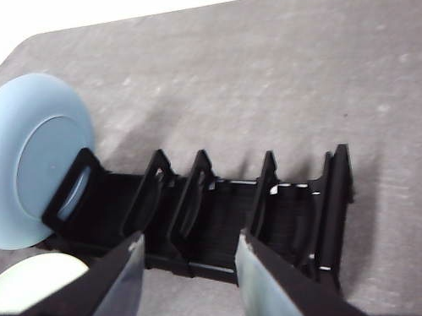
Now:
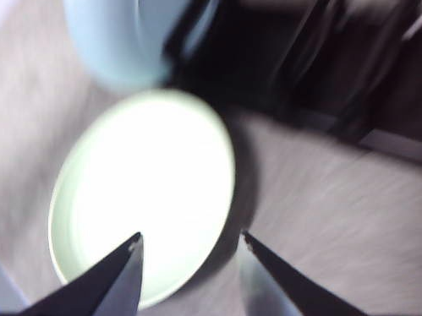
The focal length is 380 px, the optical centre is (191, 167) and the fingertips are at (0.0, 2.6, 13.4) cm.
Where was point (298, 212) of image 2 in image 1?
out of view
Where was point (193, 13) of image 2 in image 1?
[65, 190]
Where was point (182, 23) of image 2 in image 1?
[56, 199]
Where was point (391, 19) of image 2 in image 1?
[189, 177]
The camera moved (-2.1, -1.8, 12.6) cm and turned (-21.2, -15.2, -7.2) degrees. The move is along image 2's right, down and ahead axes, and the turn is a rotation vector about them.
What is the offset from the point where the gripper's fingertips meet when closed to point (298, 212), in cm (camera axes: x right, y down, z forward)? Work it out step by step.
Match in image 1: out of view, so can't triangulate
Estimated depth ≈ 27.9 cm
Right of the camera = (x − centre x) × depth / focal length = (298 − 191) × 27.9 / 380 = 7.9 cm
Down from the camera = (y − centre y) × depth / focal length = (212 − 167) × 27.9 / 380 = 3.3 cm
From the fingertips = (right, down, depth) − fingertips = (7.9, 3.3, 27.9) − (0.0, 2.6, 13.4) = (7.9, 0.7, 14.5) cm
Between the fingers? no
